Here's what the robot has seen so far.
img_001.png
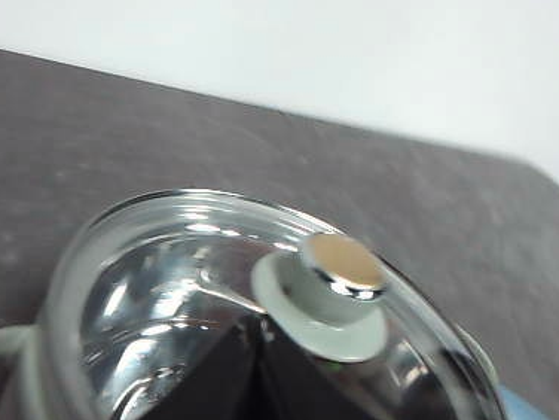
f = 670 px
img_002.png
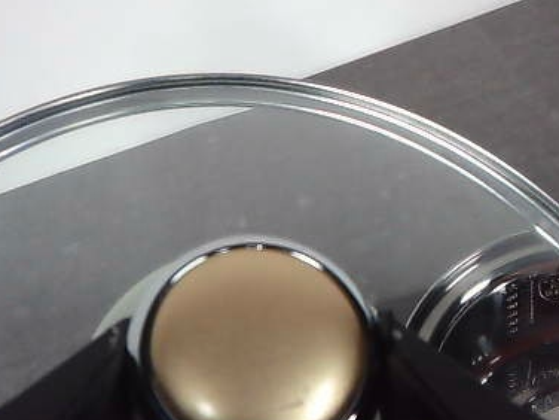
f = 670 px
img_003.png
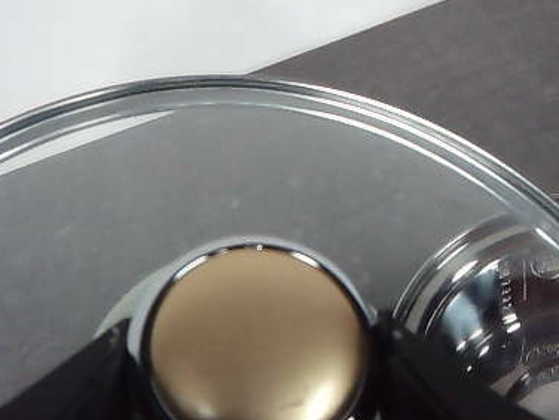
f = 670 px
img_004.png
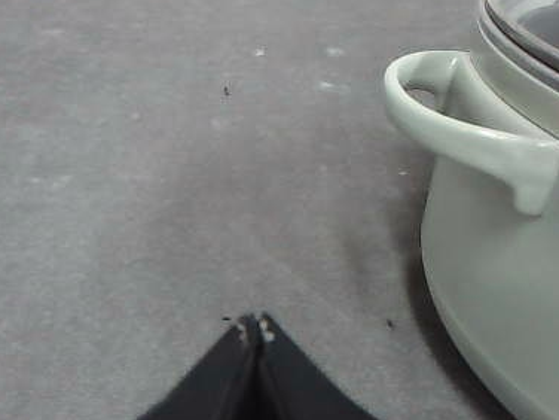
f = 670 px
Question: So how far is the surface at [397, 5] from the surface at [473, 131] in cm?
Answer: 53.2 cm

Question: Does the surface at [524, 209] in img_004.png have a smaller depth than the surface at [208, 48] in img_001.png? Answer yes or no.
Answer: Yes

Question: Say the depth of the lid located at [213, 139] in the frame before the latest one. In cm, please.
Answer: 76.4 cm

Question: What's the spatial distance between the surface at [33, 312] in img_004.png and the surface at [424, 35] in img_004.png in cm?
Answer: 44.9 cm

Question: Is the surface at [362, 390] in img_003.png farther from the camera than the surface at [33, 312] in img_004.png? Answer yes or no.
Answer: No

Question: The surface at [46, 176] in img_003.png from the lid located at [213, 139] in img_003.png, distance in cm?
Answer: 21.5 cm

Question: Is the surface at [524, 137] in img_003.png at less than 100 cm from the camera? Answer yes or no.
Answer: Yes

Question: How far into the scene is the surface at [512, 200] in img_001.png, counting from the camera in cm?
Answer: 102.9 cm

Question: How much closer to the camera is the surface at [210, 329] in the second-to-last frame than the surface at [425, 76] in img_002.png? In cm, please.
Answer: 67.7 cm

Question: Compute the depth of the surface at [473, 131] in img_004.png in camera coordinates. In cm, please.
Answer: 19.9 cm

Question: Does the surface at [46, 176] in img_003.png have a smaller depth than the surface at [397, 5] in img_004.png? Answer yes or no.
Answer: No

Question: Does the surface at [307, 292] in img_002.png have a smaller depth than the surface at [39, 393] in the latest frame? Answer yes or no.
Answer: Yes

